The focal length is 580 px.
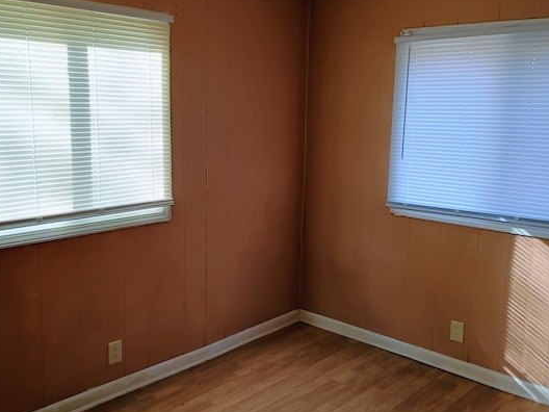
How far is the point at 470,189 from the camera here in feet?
10.7

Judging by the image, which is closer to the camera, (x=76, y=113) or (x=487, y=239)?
(x=76, y=113)

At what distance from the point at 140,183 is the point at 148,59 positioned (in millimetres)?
636

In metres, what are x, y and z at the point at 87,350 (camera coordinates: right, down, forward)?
(-0.95, 0.73, 2.93)

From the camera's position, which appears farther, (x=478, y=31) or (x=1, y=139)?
(x=478, y=31)

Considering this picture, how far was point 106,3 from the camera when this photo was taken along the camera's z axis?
9.08 ft

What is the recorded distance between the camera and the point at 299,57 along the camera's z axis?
3.91 meters

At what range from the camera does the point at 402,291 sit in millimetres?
3640

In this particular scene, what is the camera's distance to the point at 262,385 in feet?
10.7

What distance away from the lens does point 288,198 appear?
4018mm

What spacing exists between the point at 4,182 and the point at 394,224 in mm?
2228

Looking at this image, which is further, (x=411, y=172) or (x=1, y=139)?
(x=411, y=172)

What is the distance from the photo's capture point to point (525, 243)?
310cm

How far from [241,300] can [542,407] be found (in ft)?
6.06

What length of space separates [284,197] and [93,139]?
60.0 inches

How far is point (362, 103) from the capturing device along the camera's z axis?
3694 mm

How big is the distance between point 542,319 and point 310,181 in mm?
1720

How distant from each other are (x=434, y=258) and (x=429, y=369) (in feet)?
2.21

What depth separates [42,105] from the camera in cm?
259

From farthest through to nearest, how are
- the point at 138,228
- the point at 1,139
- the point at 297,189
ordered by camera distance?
the point at 297,189 → the point at 138,228 → the point at 1,139

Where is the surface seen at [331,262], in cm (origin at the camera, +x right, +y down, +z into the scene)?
(39, 39, 401)

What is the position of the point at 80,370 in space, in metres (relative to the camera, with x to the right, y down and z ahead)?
(-0.98, 0.83, 2.91)

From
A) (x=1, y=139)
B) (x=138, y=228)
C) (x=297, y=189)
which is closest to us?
(x=1, y=139)
